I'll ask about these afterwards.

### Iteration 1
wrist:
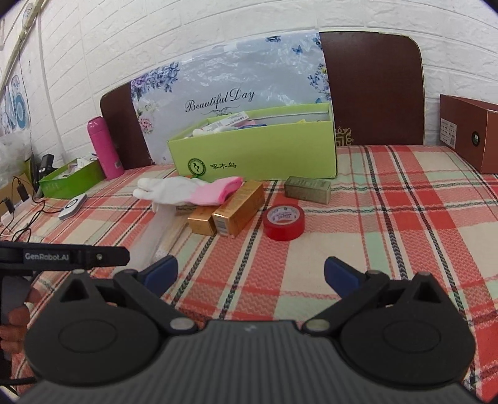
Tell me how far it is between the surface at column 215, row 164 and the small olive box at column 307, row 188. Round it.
6 in
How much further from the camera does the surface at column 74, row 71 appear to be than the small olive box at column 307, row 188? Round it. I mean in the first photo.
10 in
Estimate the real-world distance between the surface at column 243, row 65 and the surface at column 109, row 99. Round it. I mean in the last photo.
17 in

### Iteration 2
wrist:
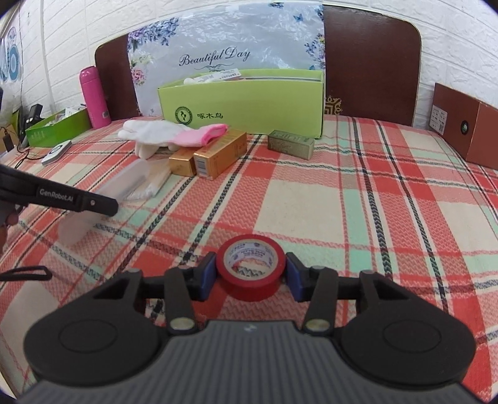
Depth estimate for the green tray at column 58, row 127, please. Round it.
18 in
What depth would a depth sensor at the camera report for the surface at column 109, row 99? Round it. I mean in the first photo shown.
22 in

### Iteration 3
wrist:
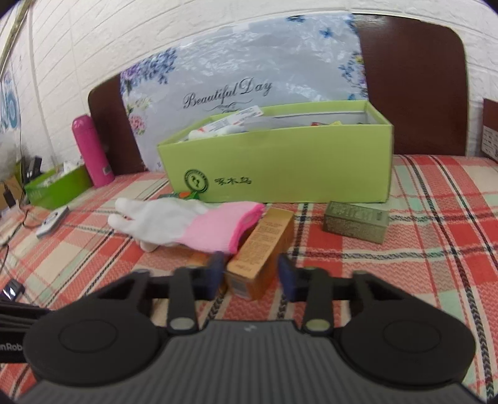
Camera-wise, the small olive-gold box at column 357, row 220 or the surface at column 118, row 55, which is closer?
the small olive-gold box at column 357, row 220
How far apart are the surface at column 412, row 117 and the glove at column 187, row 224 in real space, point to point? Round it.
15 in
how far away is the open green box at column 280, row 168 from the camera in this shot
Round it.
10 in
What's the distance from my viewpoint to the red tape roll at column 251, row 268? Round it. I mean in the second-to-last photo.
6 in
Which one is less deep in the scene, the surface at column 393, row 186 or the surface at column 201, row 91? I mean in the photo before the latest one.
the surface at column 393, row 186
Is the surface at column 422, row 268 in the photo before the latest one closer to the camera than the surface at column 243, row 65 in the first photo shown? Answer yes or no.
yes
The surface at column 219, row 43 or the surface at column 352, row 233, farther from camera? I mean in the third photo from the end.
the surface at column 219, row 43
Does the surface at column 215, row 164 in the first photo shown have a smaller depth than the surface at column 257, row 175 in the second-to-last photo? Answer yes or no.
no
